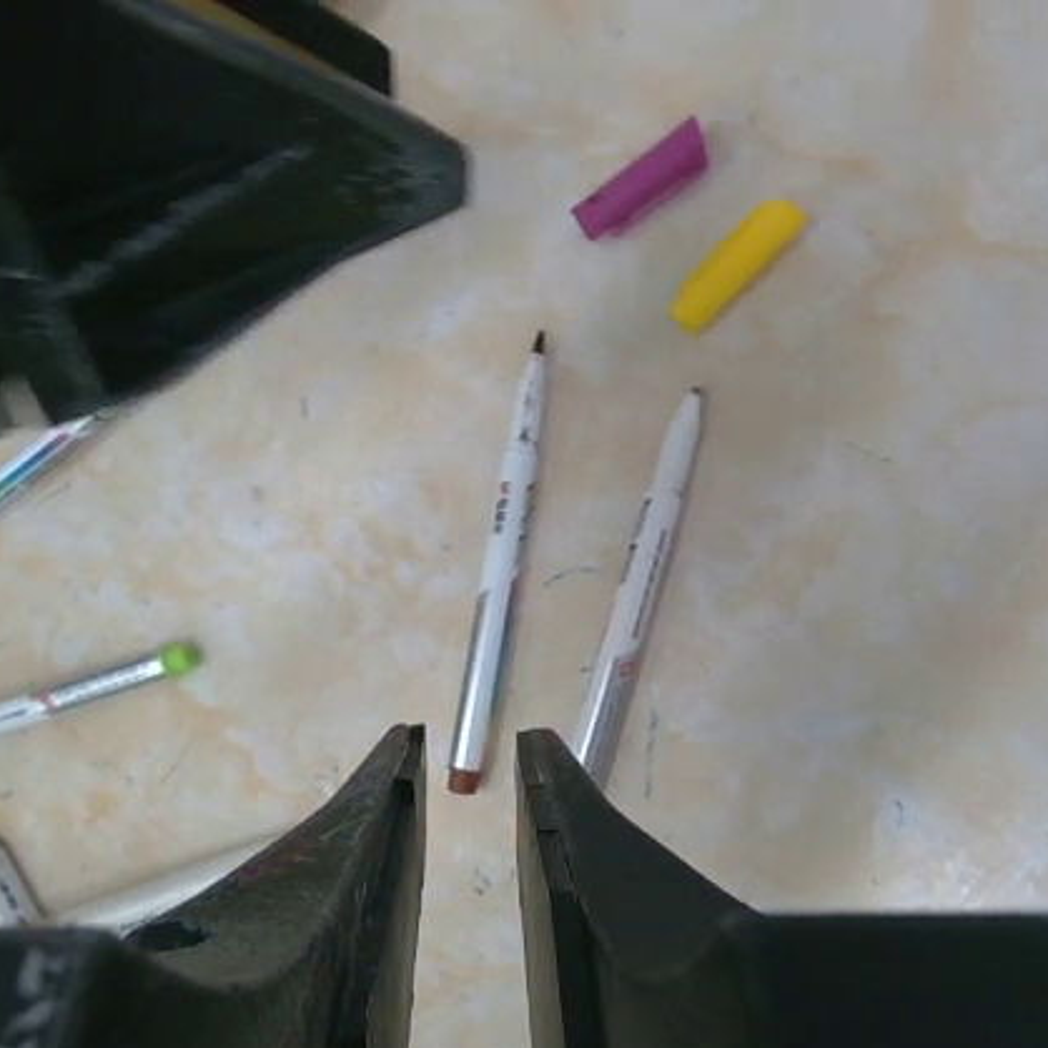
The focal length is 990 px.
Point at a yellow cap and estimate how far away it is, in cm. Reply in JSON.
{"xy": [775, 224], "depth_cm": 26.1}
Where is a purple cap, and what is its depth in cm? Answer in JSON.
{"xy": [675, 161], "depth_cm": 27.0}
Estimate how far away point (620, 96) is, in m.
0.29
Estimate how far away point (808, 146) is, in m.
0.27
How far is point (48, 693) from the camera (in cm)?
32.6
